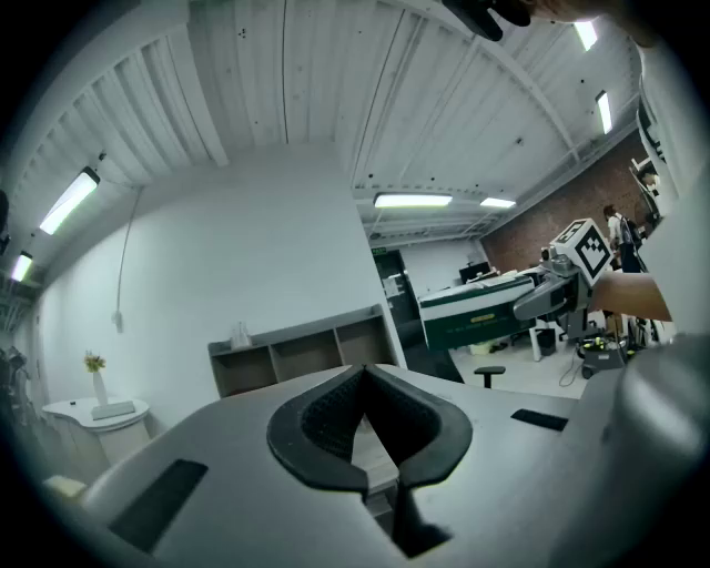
camera depth of pixel (377, 279) (centimetres) ... 102.9
camera depth of pixel (292, 373) (centimetres) ... 79.4
camera depth of pixel (421, 271) (centimetres) ... 394.5
camera depth of pixel (244, 292) (centimetres) ... 84.6
camera depth of pixel (458, 185) (centimetres) ... 239.9
